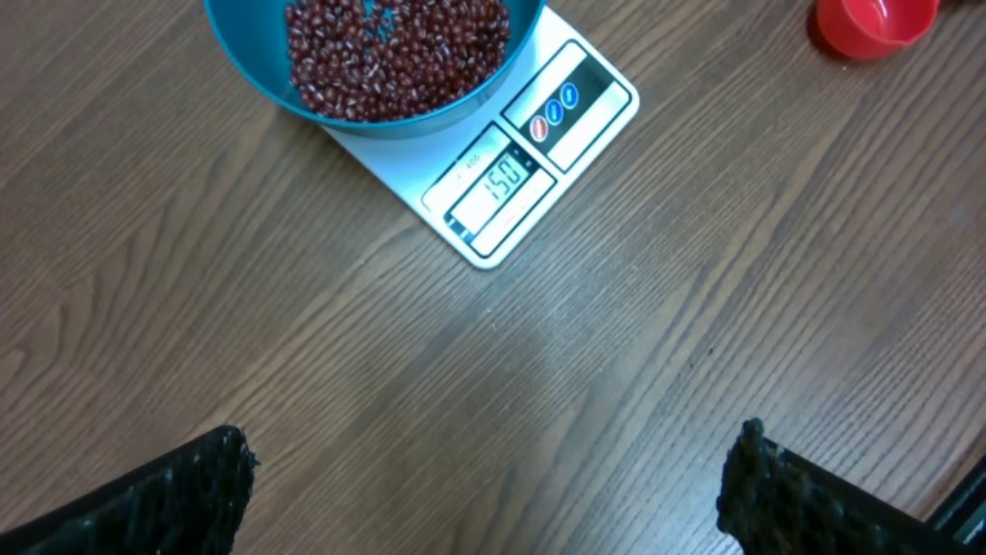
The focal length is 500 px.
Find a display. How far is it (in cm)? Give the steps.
Position in the image: (509, 174)
Endpoints: (462, 223), (518, 161)
Apparent size = √((518 - 462)² + (223 - 161)²) = 84 px
Real size ≈ 5.2 cm
Distance from the camera = focal length × real size / apparent size = 500 × 5.2 / 84 = 31.0 cm
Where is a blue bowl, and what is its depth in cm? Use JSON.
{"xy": [254, 47], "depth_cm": 25.6}
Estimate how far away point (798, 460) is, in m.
0.078
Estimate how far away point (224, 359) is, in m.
0.322
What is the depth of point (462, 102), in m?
0.233
